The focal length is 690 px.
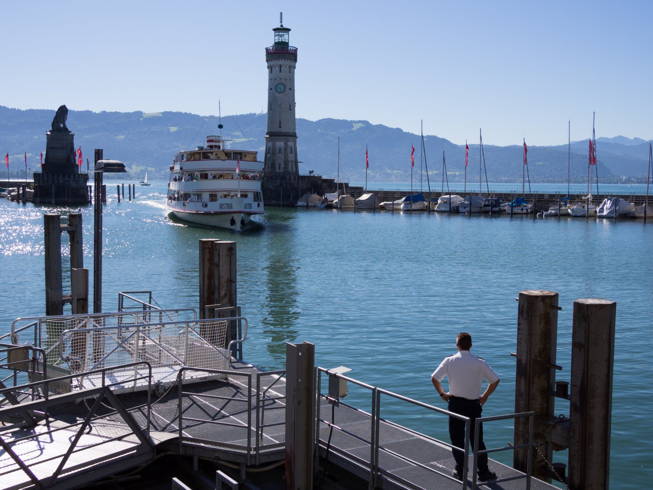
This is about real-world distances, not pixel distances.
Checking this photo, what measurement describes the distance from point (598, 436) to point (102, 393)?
18.7 ft

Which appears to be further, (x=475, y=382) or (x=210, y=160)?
(x=210, y=160)

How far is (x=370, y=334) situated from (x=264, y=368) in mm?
7078

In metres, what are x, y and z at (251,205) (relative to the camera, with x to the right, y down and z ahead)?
(-6.75, -3.57, 61.55)

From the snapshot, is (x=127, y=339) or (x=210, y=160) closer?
(x=127, y=339)

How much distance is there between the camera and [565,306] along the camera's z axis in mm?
26484

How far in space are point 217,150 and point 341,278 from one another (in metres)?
29.6

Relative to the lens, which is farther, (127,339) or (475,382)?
(127,339)

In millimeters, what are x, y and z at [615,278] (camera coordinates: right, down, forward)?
(14700, 1693, 35099)

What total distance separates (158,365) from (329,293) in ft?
60.6

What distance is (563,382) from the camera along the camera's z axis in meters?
8.43

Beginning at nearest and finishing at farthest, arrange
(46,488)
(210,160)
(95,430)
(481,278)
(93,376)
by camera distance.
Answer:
(46,488)
(95,430)
(93,376)
(481,278)
(210,160)

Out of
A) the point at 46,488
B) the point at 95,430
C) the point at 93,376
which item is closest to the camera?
the point at 46,488

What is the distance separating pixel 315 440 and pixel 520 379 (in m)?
2.70

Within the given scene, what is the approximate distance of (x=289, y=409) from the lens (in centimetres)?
787

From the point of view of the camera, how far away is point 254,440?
8.73 m

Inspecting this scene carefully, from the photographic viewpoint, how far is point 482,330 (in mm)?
21643

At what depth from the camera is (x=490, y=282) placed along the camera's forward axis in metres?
32.4

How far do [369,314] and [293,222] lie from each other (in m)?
52.8

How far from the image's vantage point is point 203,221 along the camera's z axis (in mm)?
63987

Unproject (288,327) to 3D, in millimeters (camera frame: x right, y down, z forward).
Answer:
(-1239, 2711, 22492)

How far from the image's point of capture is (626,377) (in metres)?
16.8

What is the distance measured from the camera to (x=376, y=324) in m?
22.6
